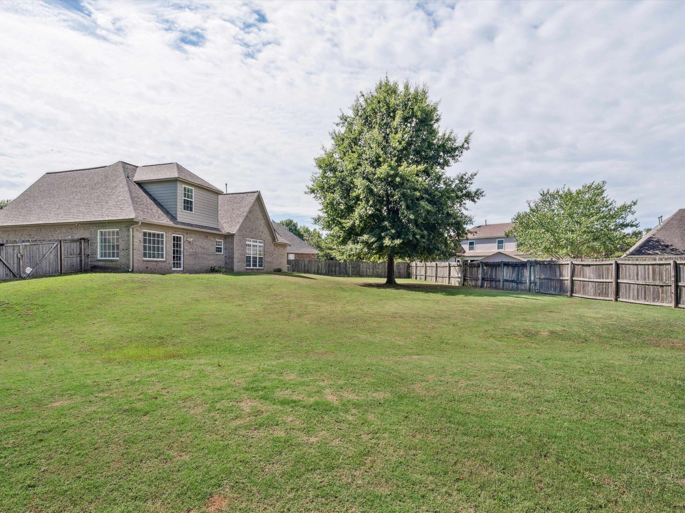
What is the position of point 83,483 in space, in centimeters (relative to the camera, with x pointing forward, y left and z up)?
(330, 234, -205)

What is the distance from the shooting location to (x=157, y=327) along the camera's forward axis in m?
9.67

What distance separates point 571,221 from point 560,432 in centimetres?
3553

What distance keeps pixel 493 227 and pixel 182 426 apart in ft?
200

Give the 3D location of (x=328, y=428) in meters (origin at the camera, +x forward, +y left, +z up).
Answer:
(4.38, 0.17, -2.04)

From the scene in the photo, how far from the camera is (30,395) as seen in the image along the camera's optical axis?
5120 mm

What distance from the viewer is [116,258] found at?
19688mm

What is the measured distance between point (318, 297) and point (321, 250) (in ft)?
114

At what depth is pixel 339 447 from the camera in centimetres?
399

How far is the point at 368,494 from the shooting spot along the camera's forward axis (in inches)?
130

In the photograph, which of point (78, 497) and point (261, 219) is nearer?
point (78, 497)

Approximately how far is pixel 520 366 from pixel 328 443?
181 inches

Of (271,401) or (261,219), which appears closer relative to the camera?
(271,401)

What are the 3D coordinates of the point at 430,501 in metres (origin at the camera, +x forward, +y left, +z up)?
(3.25, -0.76, -2.14)

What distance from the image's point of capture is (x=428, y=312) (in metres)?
13.9

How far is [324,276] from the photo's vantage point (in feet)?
108

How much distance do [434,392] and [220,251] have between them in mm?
23883

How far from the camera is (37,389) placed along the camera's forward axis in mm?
5349

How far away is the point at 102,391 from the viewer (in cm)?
533

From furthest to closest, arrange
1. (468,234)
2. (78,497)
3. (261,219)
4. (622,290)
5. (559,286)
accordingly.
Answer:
(468,234) > (261,219) > (559,286) > (622,290) > (78,497)

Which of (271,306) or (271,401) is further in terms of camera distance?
(271,306)

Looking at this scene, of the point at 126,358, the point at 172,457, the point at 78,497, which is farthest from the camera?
the point at 126,358

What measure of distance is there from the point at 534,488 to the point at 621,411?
100 inches
